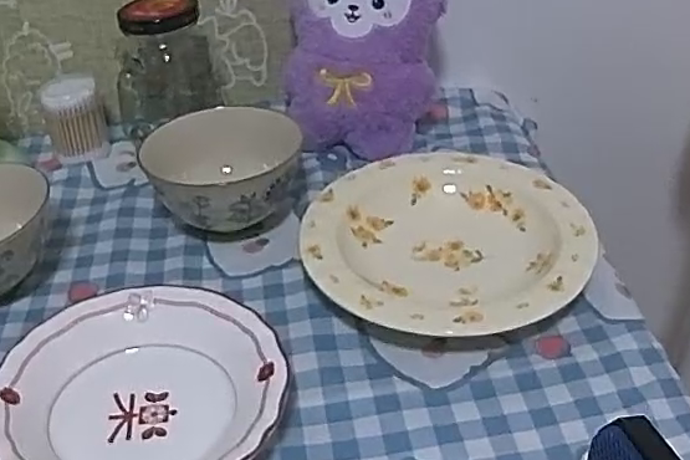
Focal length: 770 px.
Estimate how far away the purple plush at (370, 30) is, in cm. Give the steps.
True size ≈ 11.8 cm
Edges: (294, 24), (431, 36)
Size in pixels = √((431 - 294)² + (36 - 24)²) = 138 px
Distance = focal length · true size / size in pixels = 770 · 11.8 / 138 = 65.8 cm
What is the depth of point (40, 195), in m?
0.55
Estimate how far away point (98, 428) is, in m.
0.43
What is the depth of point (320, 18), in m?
0.64
